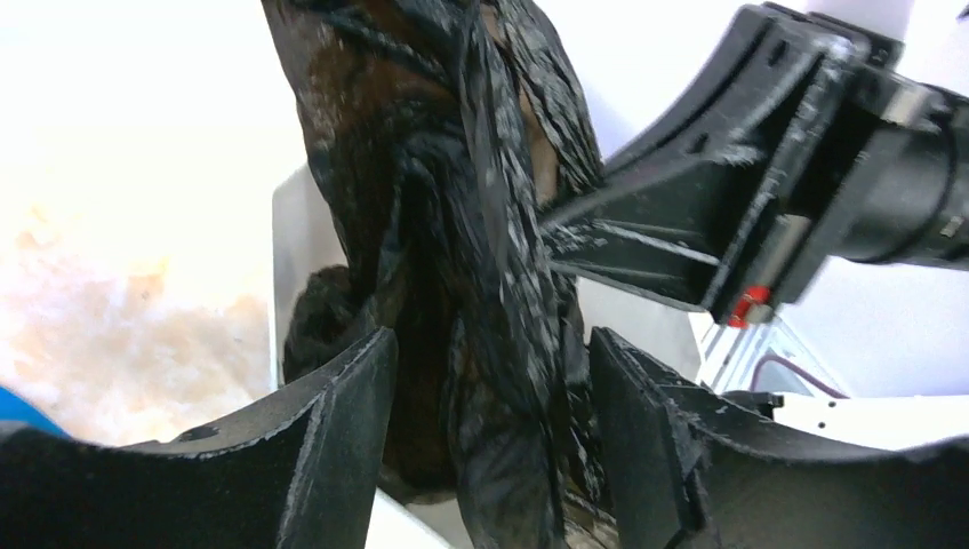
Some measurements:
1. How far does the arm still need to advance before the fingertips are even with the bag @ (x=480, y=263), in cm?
2.8 cm
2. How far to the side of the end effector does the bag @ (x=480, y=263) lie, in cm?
Left: 0.4 cm
